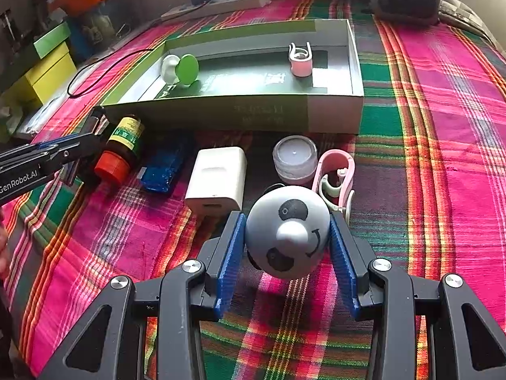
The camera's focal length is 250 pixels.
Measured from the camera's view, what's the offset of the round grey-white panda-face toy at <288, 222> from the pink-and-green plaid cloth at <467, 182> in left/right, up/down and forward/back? left: 0.124 m; down: 0.011 m; back: 0.029 m
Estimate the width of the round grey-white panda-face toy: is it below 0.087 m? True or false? true
